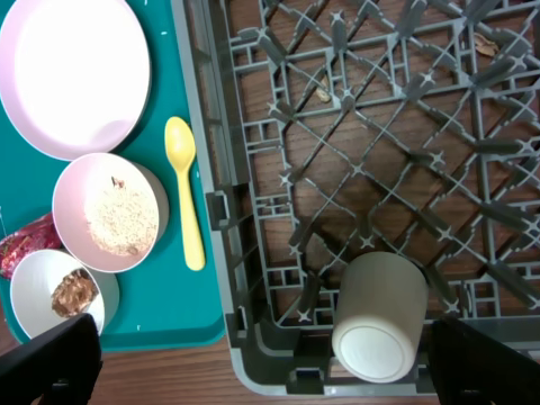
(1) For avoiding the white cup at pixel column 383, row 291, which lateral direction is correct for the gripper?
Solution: left
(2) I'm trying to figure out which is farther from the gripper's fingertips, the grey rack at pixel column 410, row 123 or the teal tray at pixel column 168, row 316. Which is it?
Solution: teal tray
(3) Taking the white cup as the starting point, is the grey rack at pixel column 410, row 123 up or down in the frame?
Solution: up
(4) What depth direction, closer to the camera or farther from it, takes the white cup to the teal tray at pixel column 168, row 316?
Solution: farther
